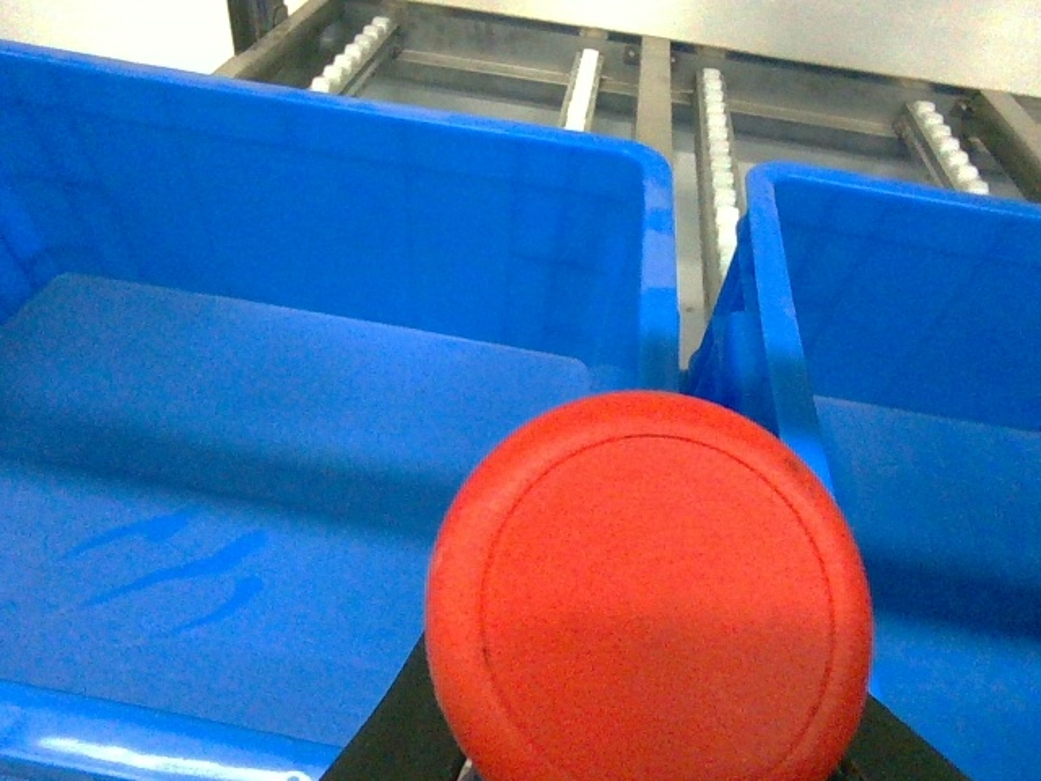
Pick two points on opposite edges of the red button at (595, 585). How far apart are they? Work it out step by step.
Actual size: about 4.4 cm
Endpoints: (426, 585), (867, 585)
Size in the image = 867 - 426 = 441 px
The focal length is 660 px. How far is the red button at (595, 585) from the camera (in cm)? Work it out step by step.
Depth = focal length * actual size / size in the image = 660 * 4.4 / 441 = 6.6 cm
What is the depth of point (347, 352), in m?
0.436
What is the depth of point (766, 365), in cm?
24.5
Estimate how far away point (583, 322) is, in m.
0.423
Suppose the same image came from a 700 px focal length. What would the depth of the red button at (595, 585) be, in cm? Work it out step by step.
Depth = focal length * actual size / size in the image = 700 * 4.4 / 441 = 7.0 cm
